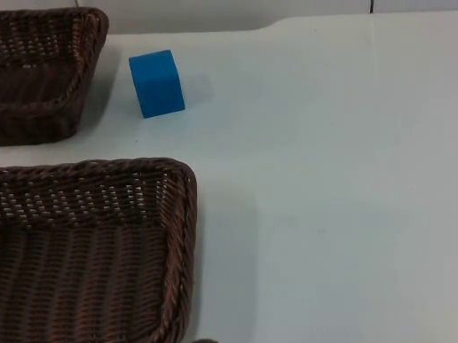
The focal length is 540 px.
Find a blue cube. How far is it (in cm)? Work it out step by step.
Position in the image: (153, 70)
Edges: (150, 53), (163, 113)
Apparent size = sqrt((163 - 150)**2 + (113 - 53)**2) = 61 px
Physical size ~ 6.7 cm
Distance from the camera = focal length * physical size / apparent size = 540 * 6.7 / 61 = 59.3 cm
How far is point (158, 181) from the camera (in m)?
0.48
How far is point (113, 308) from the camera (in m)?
0.45
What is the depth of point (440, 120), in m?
0.57
